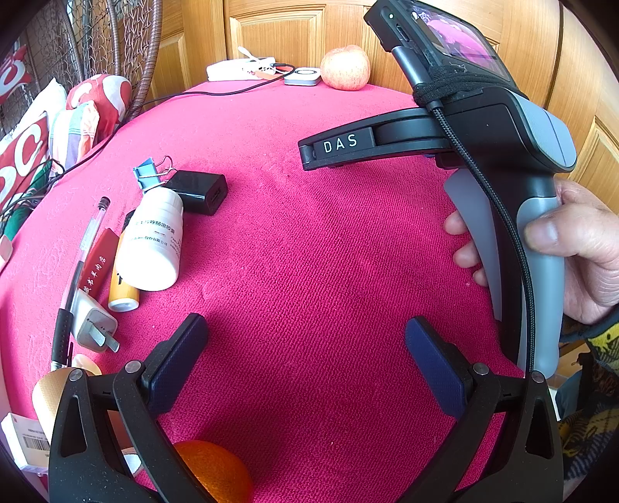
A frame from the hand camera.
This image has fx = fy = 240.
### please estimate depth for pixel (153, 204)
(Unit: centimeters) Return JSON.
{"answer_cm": 11.9}

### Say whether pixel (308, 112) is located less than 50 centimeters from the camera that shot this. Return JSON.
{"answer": true}

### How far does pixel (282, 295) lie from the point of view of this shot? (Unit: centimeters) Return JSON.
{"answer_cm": 12.4}

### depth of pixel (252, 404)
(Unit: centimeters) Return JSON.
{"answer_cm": 9.1}

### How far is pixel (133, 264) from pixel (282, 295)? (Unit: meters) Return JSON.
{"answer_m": 0.083}

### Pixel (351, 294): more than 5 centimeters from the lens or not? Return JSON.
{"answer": true}

